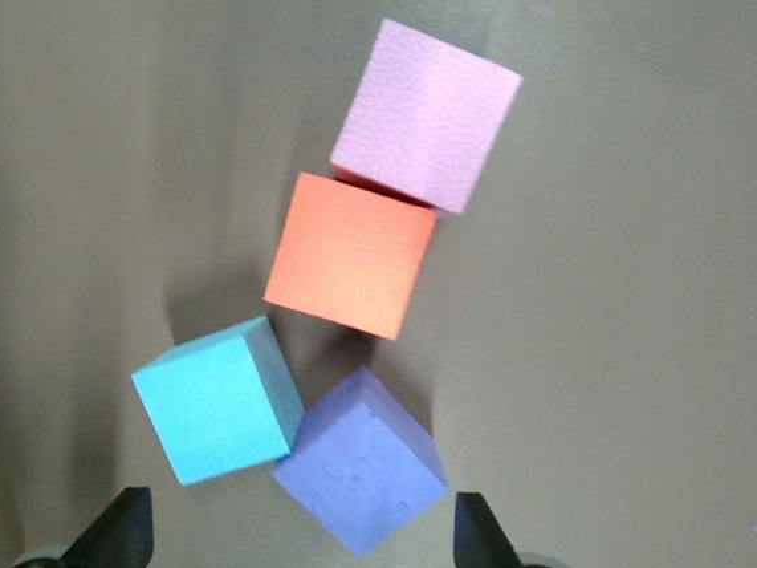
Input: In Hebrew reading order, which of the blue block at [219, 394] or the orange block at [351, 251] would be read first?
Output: The orange block
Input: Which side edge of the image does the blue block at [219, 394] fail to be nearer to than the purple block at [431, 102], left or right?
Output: Right
